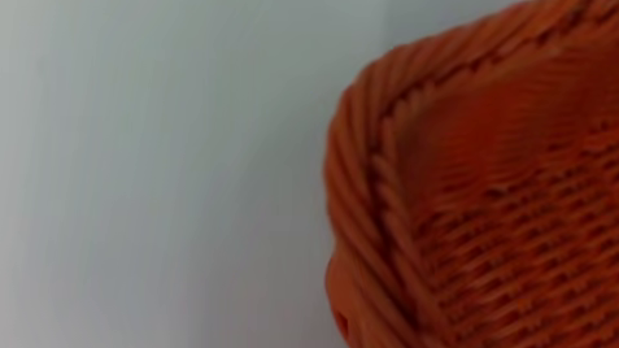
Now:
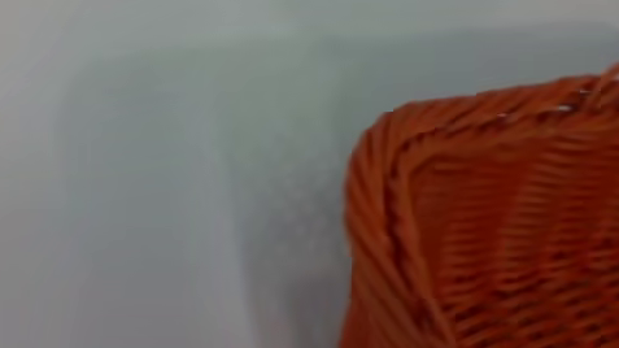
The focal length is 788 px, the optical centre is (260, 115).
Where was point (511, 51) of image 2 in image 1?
out of view
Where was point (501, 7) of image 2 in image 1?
out of view
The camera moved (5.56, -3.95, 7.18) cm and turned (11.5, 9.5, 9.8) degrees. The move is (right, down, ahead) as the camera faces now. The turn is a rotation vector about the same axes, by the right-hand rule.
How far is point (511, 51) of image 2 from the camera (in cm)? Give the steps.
In image 1: out of view, so can't triangulate
Depth ≈ 38.0 cm
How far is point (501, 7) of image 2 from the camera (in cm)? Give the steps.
In image 1: out of view, so can't triangulate
Depth ≈ 39.6 cm
